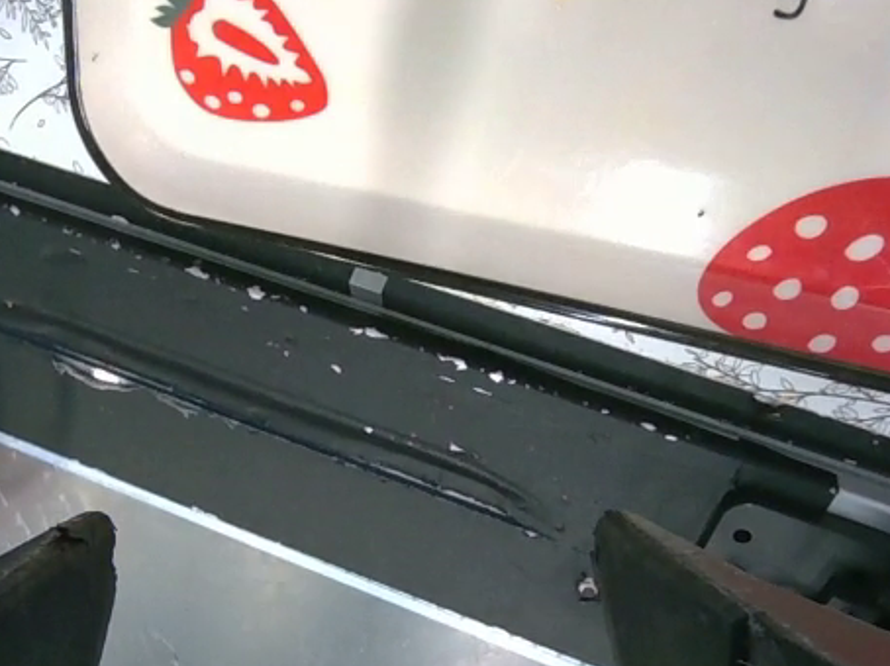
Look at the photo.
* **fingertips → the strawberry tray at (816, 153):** 19.0 centimeters
